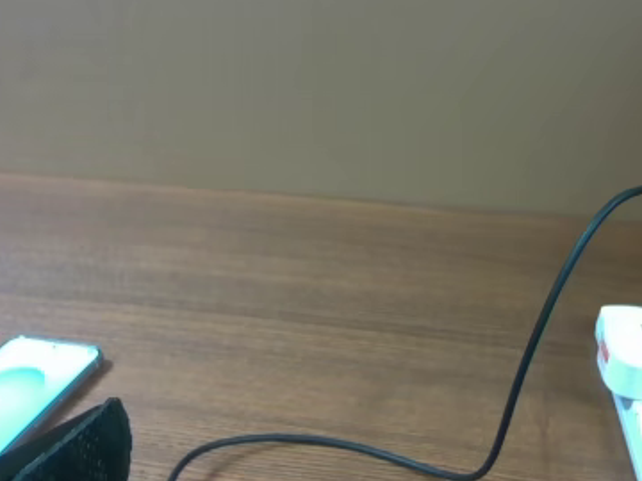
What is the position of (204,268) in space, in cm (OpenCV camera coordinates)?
(-9.8, 2.3, 52.0)

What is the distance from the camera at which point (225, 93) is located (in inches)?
24.71

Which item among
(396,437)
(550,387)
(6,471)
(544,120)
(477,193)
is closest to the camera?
(6,471)

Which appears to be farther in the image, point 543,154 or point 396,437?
point 543,154

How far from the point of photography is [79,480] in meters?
0.09

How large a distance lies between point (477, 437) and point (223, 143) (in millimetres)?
438

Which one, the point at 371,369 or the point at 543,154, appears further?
the point at 543,154

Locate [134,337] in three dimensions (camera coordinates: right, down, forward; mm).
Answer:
(-130, 69, 437)

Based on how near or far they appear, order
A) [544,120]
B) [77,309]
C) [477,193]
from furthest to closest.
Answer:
1. [477,193]
2. [544,120]
3. [77,309]

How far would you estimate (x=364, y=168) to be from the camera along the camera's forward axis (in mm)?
632

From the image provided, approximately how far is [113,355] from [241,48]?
13.11 inches

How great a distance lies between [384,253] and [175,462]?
0.874ft

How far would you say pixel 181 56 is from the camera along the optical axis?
24.40 inches

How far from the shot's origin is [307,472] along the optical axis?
321 millimetres

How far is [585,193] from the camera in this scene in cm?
58.8

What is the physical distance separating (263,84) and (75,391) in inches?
13.93

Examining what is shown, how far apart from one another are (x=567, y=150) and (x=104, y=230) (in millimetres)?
471

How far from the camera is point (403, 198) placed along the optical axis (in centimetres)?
63.9

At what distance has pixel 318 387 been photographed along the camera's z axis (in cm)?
38.1

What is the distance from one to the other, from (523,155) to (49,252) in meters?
0.46

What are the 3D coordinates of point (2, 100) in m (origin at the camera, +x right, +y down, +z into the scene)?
(-0.346, -0.155, 0.690)

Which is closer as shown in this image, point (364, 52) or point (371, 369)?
point (371, 369)

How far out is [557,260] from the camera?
515 mm
